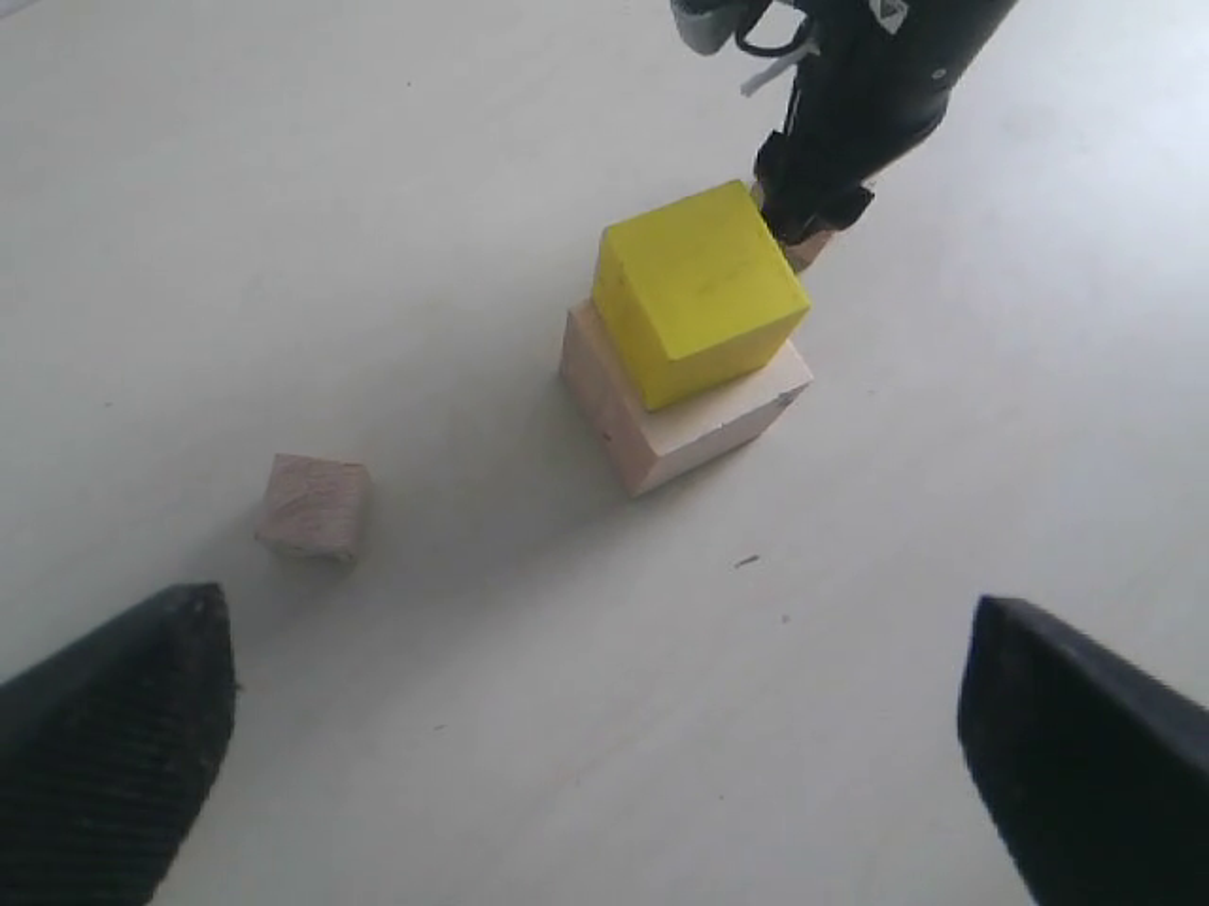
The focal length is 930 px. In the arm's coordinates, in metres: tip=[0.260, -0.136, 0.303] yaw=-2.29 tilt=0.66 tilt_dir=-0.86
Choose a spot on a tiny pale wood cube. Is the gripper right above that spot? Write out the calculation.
Tiny pale wood cube: pixel (316, 499)
Where the gripper would land: (530, 680)
Error right in the picture ~ -0.095 m
Error up in the picture ~ 0.075 m
Picture right, in the arm's axes = (cos(yaw), sin(yaw)) = (cos(-2.29), sin(-2.29)) = (-0.659, -0.752)
Picture up, in the arm's axes = (-sin(yaw), cos(yaw)) = (0.752, -0.659)
Move = error right * picture right + error up * picture up = -0.095 * (-0.659, -0.752) + 0.075 * (0.752, -0.659) = (0.119, 0.022) m
Target = tip + move = (0.260, -0.136) + (0.119, 0.022) = (0.379, -0.114) m
Distance to move = sqrt(0.119**2 + 0.022**2) = 0.121 m
Lined up (within 0.02 m)? 0.121 >= 0.02, so no
